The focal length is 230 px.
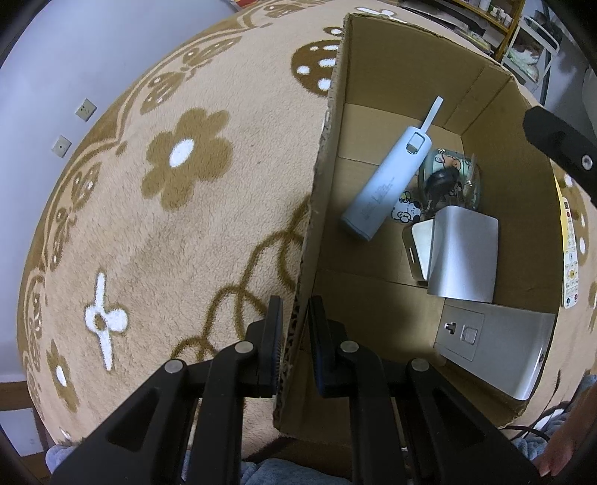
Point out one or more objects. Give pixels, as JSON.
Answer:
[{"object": "stiff cardboard box", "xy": [496, 123]}]

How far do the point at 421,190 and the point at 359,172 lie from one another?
0.180 feet

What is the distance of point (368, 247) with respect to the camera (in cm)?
17.4

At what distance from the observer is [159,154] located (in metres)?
0.211

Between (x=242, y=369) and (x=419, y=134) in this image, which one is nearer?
(x=242, y=369)

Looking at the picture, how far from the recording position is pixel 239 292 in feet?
0.587

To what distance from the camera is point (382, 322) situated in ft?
0.543

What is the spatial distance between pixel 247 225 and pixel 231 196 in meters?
0.031

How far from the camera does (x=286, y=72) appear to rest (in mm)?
212

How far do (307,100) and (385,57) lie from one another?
0.311 feet

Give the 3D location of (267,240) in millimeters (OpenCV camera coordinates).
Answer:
(-22, -2, 183)

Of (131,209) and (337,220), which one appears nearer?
(337,220)

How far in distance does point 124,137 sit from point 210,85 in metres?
0.145

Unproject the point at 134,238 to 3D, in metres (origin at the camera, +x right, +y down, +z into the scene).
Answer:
(-0.165, -0.006, 0.194)

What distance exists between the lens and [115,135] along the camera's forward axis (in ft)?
0.793

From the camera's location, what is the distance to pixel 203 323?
0.177 metres

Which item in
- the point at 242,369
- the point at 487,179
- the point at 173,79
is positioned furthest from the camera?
the point at 173,79

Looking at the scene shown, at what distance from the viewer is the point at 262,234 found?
184mm
